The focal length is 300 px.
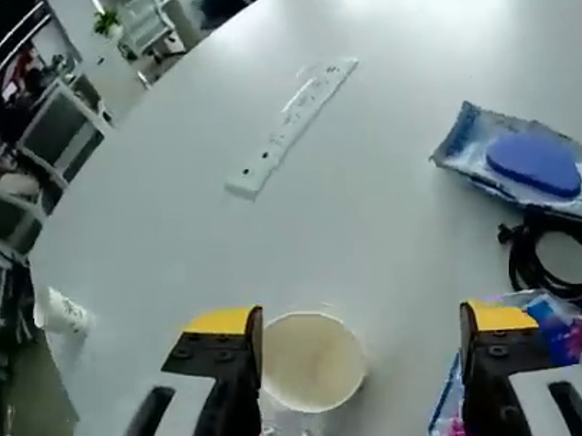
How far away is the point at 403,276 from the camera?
25.7 centimetres

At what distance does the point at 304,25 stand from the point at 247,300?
0.610 meters

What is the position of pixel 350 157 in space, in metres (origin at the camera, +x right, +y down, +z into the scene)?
(0.070, -0.072, 0.348)

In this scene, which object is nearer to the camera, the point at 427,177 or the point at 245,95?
the point at 427,177

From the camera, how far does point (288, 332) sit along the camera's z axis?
195mm

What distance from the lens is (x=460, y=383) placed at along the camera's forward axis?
0.189 m

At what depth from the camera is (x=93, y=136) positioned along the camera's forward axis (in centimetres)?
136.8

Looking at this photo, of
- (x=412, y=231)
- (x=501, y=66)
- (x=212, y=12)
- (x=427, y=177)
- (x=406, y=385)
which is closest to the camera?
(x=406, y=385)

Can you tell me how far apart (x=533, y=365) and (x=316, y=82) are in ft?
1.564

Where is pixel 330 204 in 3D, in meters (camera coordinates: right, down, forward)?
(0.043, -0.015, 0.327)

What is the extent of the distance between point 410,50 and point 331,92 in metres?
0.160

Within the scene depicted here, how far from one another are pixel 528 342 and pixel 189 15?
3212 millimetres

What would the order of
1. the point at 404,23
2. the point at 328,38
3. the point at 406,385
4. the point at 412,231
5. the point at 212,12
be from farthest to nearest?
the point at 212,12, the point at 328,38, the point at 404,23, the point at 412,231, the point at 406,385

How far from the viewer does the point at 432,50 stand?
1.313 ft

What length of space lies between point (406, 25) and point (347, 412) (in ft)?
2.026

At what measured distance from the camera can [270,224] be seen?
13.51 inches

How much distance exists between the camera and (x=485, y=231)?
0.242 m

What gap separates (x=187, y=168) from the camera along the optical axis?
461 mm

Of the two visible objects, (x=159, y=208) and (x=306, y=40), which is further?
(x=306, y=40)

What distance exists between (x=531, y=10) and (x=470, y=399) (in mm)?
727

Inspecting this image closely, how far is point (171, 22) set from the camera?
99.96 inches

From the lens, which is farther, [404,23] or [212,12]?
[212,12]

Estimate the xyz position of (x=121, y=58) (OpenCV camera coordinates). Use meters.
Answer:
(-1.652, -1.352, 2.187)
